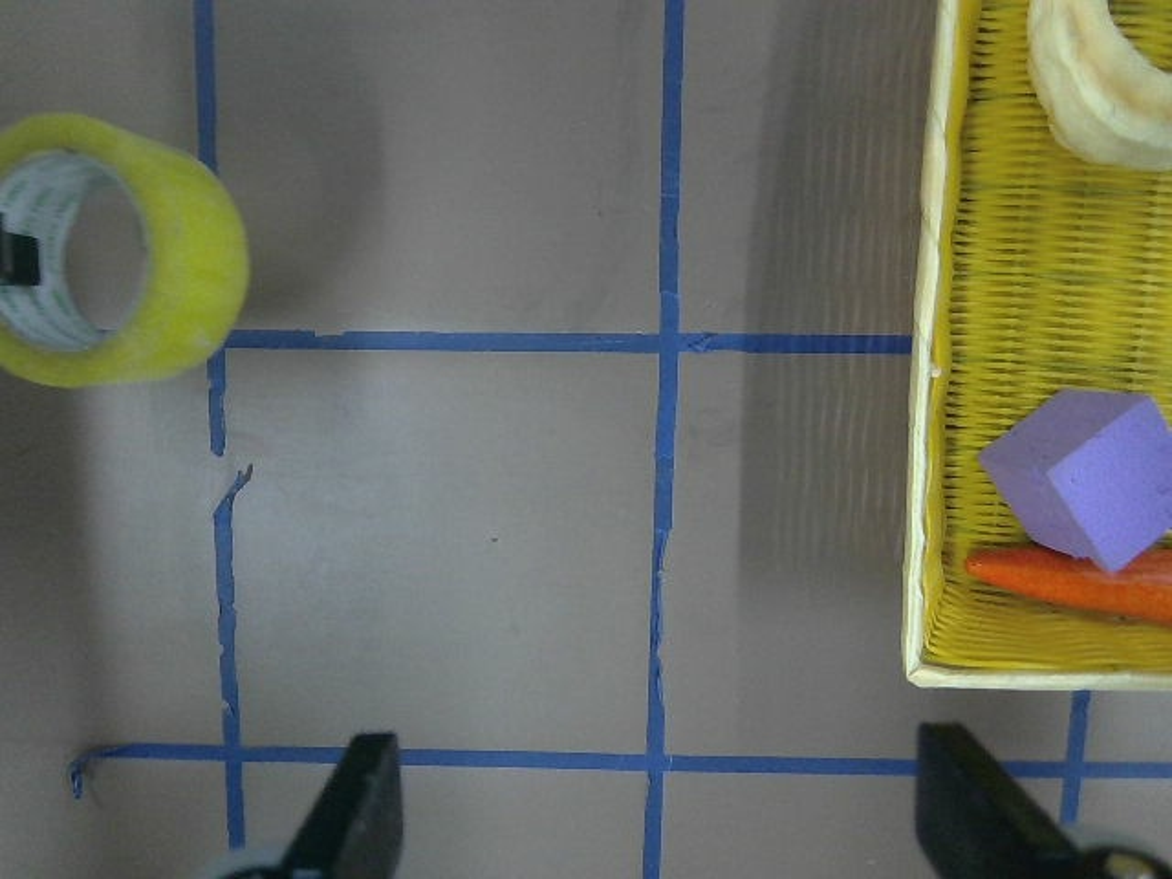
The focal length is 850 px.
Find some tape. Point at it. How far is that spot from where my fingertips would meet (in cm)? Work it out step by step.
Where the fingertips would meet: pixel (653, 748), depth ≈ 16.0 cm
Tape: pixel (59, 156), depth ≈ 35.4 cm
Ahead = object depth - fingertip depth = 35.4 - 16.0 = 19.4 cm
Right of the fingertips ≈ -23.4 cm
Down from the fingertips ≈ -17.8 cm
Total distance = √(ahead² + right² + down²) = √(19.4² + (-23.4)² + (-17.8)²) = 35.2 cm
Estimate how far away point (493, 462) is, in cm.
46.3
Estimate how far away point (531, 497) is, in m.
0.465
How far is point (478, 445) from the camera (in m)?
0.462
